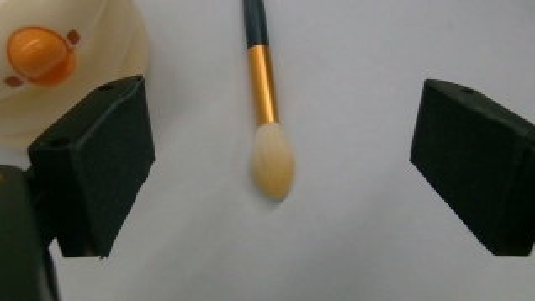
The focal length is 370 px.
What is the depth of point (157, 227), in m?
0.184
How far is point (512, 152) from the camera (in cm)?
7.5
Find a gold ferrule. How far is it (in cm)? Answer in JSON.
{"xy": [258, 52], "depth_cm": 20.4}
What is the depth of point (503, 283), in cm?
19.5
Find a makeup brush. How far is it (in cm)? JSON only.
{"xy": [273, 157], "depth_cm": 18.3}
